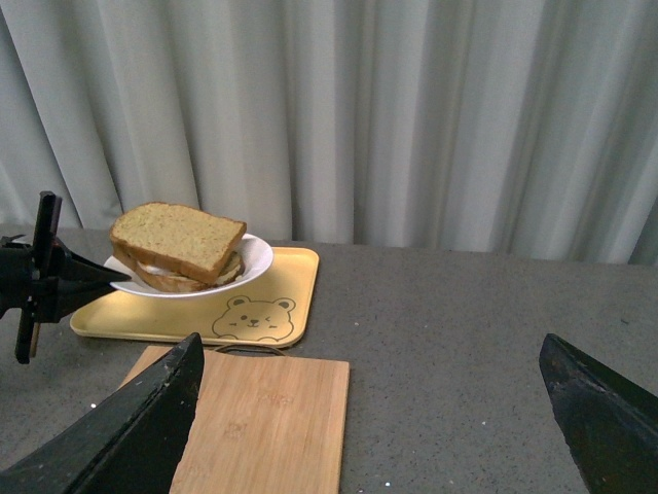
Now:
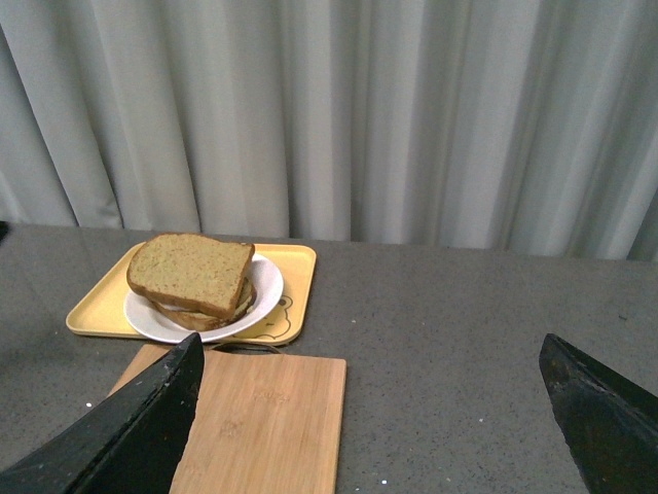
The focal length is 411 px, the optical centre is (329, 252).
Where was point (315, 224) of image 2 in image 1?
[317, 227]
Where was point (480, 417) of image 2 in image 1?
[483, 420]
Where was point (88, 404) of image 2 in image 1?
[93, 405]
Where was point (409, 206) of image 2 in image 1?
[412, 209]
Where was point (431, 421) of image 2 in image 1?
[434, 424]
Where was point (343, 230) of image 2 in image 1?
[346, 232]
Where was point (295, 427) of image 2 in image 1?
[299, 429]
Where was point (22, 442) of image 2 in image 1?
[27, 442]
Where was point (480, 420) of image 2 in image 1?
[483, 423]
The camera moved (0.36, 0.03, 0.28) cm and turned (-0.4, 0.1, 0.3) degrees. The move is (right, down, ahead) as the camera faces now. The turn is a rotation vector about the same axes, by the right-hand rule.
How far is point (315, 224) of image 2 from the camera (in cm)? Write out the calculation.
In image 1: (317, 227)
Lens distortion: small
With the camera's turn undone = (317, 227) rotated by (0.4, -0.1, -0.3) degrees = (316, 224)
Parallax in x = 316 - 315 = 1 px, too small to triangulate
Depth ≈ 72.2 cm
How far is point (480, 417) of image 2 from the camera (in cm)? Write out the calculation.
In image 1: (483, 420)
Lens distortion: small
With the camera's turn undone = (483, 420) rotated by (0.4, -0.1, -0.3) degrees = (483, 416)
Parallax in x = 483 - 480 = 3 px, too small to triangulate
Depth ≈ 40.6 cm
